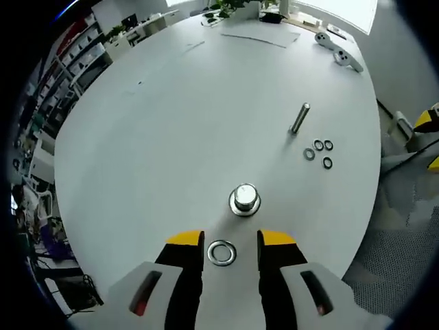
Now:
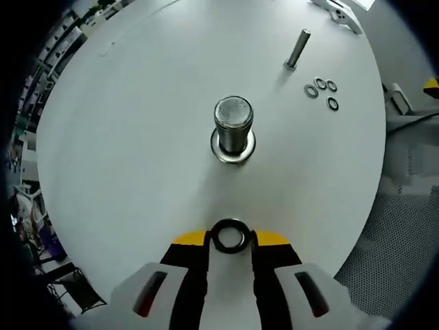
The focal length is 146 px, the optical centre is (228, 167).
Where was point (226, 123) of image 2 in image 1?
[240, 201]
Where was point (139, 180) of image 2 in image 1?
[169, 219]
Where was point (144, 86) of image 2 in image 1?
[174, 141]
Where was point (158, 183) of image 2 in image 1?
[185, 224]
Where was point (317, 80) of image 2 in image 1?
[316, 142]
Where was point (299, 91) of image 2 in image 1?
[298, 155]
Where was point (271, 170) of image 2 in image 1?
[270, 221]
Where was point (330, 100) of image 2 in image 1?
[325, 159]
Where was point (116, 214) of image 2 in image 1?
[145, 241]
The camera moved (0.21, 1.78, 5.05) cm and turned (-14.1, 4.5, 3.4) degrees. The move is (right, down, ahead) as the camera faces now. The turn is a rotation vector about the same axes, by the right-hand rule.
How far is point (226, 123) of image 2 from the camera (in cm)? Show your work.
Match in image 1: (240, 201)
Lens distortion: small
With the camera's turn undone = (240, 201) rotated by (14.1, -4.5, -3.4) degrees = (229, 164)
Shift in y = 164 - 123 = 41 px
Pixels from centre = 164 - 167 = -3 px
Depth = (focal length · move down - pixels from centre · move ahead) / shift = (146 · 1.78 - (-3) · 5.05) / 41 = (259.88 - (-15.15)) / 41 = 275.03 / 41 = 6.7 cm
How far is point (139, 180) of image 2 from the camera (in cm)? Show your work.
Match in image 1: (169, 219)
Lens distortion: too large to triangulate
Depth by eye ≈ 12.9 cm
